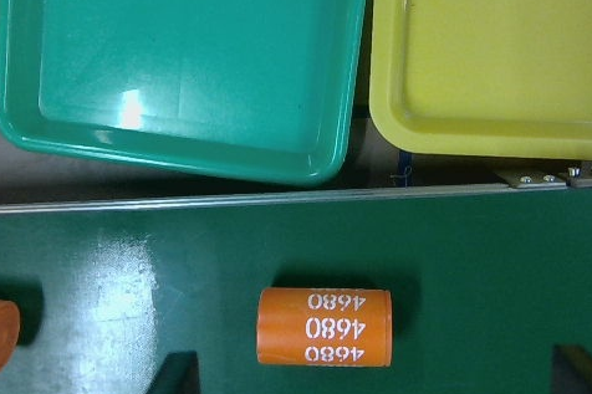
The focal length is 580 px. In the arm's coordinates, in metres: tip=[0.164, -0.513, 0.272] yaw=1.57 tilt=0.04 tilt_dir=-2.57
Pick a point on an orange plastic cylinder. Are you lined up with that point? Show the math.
Orange plastic cylinder: at (314, 327)
Spot straight below the gripper: (355, 218)
Gap right in the picture ≈ -0.026 m
Gap up in the picture ≈ -0.060 m
Picture right, in the arm's axes = (cos(yaw), sin(yaw)) = (cos(1.57), sin(1.57)) = (0.001, 1.000)
Picture up, in the arm's axes = (-sin(yaw), cos(yaw)) = (-1.000, 0.001)
Move = gap right × picture right + gap up × picture up = -0.026 × (0.001, 1.000) + (-0.060) × (-1.000, 0.001) = (0.060, -0.026) m
Target = tip + move = (0.164, -0.513) + (0.060, -0.026) = (0.224, -0.539) m
Length of the move = √(0.060² + (-0.026)²) = 0.065 m
Lined up (within 0.02 m)? 0.065 ≥ 0.02, so no
